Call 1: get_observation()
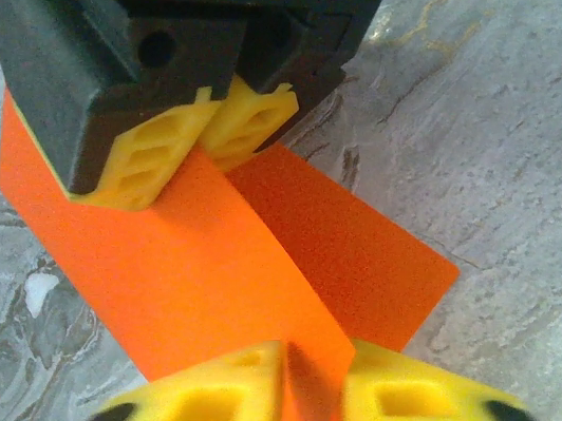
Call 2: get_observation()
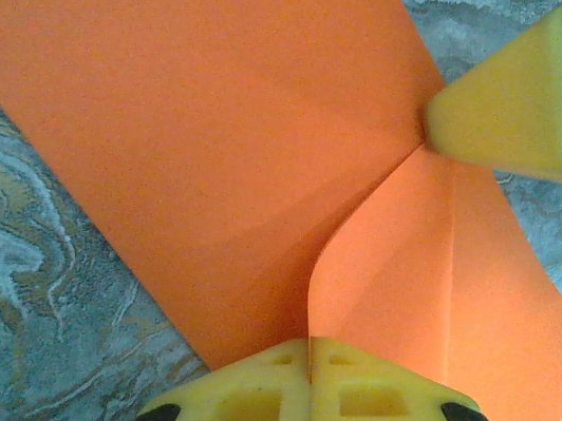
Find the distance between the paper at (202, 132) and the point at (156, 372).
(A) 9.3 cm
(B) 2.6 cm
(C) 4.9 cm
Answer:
C
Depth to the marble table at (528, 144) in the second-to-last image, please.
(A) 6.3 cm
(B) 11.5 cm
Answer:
B
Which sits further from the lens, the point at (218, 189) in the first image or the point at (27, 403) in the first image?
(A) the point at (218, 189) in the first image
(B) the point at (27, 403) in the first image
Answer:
B
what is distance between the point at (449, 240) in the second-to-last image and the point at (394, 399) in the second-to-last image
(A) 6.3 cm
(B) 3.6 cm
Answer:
A
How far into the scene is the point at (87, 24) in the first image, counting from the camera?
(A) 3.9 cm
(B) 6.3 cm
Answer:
B
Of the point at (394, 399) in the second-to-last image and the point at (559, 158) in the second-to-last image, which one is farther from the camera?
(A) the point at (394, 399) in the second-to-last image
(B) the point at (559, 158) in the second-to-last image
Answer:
B
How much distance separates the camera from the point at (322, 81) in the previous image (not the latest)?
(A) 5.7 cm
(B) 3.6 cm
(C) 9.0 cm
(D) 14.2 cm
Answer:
C
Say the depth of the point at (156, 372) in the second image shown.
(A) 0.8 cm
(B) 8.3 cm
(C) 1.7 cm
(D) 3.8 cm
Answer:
B
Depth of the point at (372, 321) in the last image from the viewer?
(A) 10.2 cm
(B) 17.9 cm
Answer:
A
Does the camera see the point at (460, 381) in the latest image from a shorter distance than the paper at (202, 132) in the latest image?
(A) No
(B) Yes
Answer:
A
